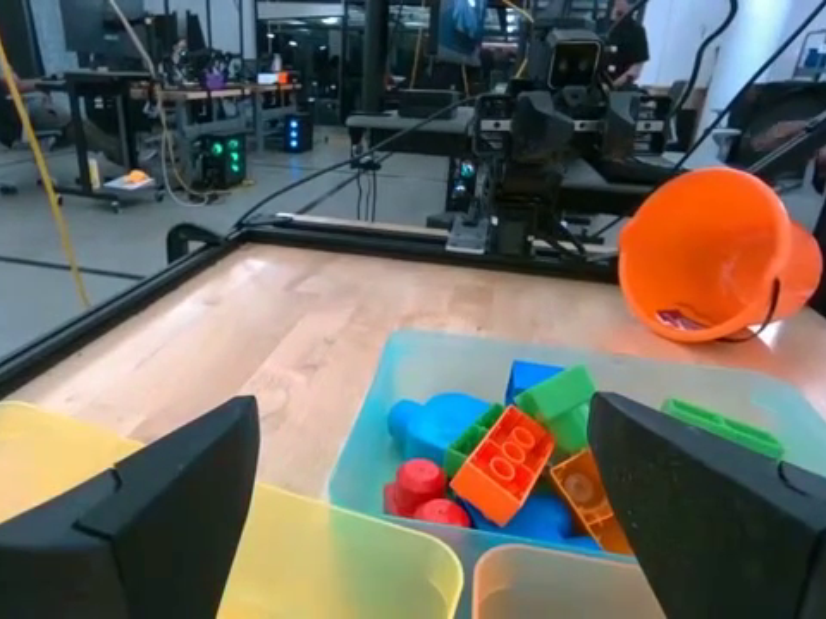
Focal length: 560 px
From the end effector fingertips to the teal tray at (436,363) it is 28 centimeters.
